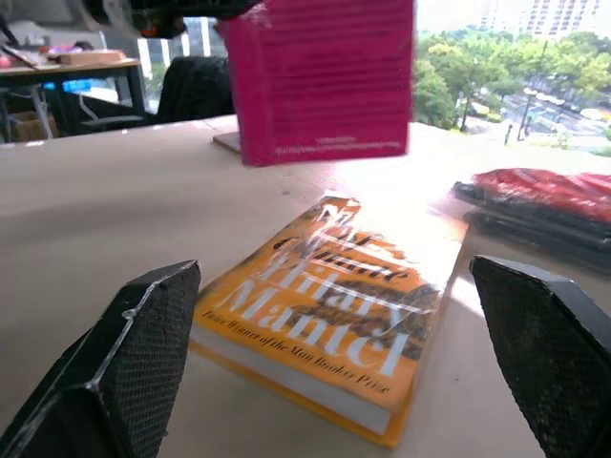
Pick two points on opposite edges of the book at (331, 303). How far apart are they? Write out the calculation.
True size: about 14.4 cm
Edge pixels: (229, 271), (430, 335)
Apparent size = sqrt((430 - 229)^2 + (335 - 271)^2) = 211 px
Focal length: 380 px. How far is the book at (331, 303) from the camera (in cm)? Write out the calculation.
Distance = focal length * true size / apparent size = 380 * 14.4 / 211 = 25.9 cm
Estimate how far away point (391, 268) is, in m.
0.275
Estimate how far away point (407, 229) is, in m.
0.338
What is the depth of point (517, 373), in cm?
7.8
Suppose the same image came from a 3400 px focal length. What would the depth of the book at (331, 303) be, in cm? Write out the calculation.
Distance = focal length * true size / apparent size = 3400 * 14.4 / 211 = 232.0 cm
